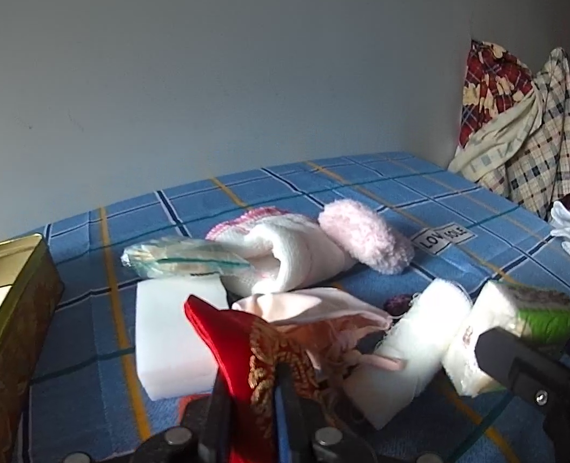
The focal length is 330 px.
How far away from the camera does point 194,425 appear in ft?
0.248

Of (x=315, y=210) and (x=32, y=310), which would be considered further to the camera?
(x=315, y=210)

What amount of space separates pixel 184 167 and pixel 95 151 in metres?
0.125

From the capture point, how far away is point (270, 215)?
0.937 feet

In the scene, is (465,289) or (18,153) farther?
(18,153)

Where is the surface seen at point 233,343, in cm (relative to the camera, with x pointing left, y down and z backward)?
(1.6, 3.6, -10.1)

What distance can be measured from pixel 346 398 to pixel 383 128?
56.2cm

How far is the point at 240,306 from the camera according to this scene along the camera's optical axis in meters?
0.184

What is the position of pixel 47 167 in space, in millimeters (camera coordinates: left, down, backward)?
(294, -95, -336)

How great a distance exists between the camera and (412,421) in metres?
0.143

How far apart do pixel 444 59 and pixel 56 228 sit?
2.593 ft

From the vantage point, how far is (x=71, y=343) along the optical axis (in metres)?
0.184

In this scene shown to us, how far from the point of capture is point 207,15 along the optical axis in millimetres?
365

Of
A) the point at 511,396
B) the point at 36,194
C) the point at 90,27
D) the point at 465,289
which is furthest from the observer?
the point at 36,194

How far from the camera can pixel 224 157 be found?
1.526 ft

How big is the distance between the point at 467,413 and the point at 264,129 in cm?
43.9

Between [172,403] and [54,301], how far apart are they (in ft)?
0.487

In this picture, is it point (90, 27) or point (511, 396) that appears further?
point (90, 27)

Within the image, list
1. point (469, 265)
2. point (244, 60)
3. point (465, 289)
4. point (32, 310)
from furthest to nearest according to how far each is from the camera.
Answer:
point (244, 60), point (469, 265), point (465, 289), point (32, 310)

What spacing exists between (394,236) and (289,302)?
0.106 m

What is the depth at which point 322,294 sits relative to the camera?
0.621ft

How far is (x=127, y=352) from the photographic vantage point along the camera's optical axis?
0.182m

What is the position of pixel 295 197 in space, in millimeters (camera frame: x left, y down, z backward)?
(-13, -41, -397)
